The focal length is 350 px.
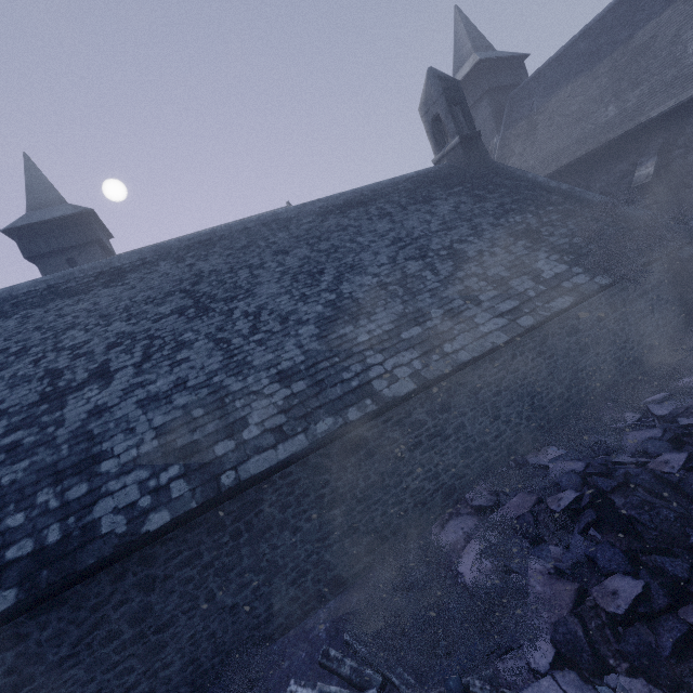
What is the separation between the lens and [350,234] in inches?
452

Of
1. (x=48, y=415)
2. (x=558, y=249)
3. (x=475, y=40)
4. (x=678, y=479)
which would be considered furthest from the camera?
(x=475, y=40)

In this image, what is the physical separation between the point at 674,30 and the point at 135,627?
24.2 metres

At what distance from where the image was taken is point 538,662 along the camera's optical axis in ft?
13.8

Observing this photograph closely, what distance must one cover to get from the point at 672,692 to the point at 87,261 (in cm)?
2598

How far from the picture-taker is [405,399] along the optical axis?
696 cm

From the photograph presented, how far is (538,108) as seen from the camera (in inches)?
758

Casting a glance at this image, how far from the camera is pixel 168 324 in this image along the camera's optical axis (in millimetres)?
8734

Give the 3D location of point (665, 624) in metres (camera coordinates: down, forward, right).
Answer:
(2.95, 3.69, 3.39)

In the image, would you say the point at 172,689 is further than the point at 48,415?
No

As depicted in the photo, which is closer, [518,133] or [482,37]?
[518,133]

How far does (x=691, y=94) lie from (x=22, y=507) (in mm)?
21738

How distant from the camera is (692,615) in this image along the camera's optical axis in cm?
365

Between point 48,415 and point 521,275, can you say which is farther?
point 521,275

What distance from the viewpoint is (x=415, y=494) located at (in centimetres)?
717

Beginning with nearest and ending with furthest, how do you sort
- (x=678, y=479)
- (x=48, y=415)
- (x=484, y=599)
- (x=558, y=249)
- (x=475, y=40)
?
(x=484, y=599) < (x=678, y=479) < (x=48, y=415) < (x=558, y=249) < (x=475, y=40)

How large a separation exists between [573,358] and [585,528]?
4995 millimetres

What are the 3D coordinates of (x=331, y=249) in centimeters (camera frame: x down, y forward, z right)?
(-303, 1084, -46)

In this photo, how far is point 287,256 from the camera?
10.8 m

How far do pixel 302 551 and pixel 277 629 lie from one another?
52.6 inches

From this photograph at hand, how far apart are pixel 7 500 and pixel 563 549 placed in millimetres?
8975

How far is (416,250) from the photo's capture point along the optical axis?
418 inches

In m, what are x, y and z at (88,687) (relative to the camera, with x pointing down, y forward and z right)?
(5.03, 5.12, -3.81)
